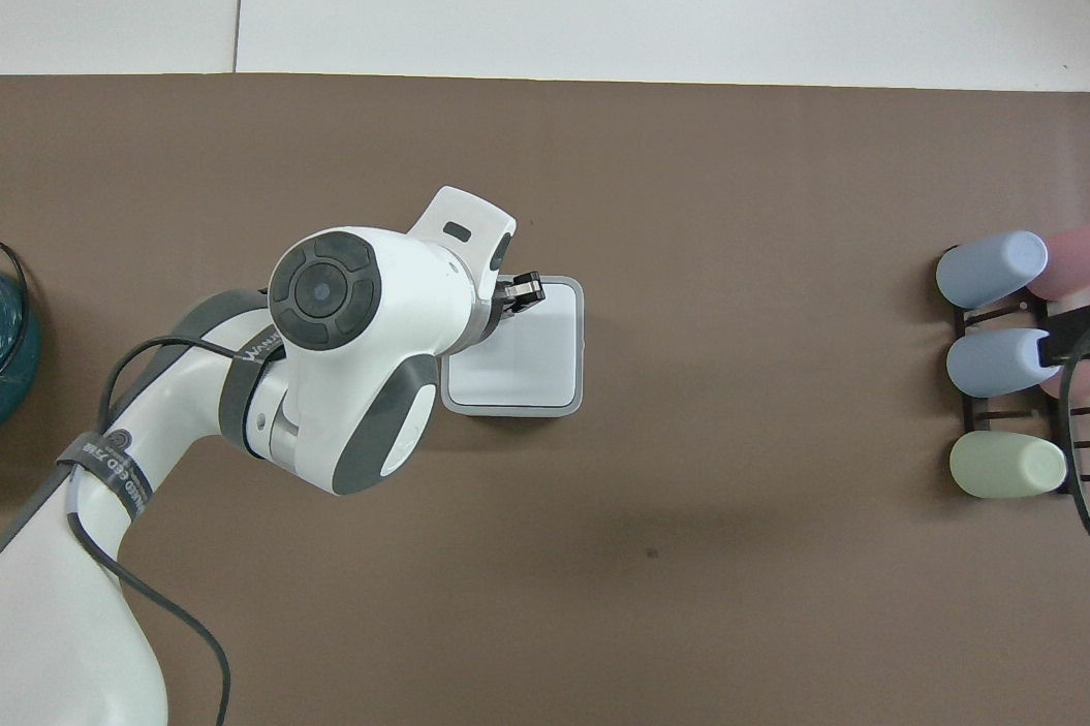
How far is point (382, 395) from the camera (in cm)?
44.6
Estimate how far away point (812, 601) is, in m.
0.85
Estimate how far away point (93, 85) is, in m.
0.93
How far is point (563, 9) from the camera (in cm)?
95.3
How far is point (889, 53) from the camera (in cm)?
94.4
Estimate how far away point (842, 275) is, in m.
0.90
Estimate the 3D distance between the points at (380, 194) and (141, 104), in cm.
34.1
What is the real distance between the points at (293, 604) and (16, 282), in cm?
52.5
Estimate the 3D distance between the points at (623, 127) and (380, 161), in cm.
32.0
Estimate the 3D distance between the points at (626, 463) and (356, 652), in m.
0.39
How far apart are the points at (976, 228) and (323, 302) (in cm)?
85.8
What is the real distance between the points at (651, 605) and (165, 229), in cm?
76.1
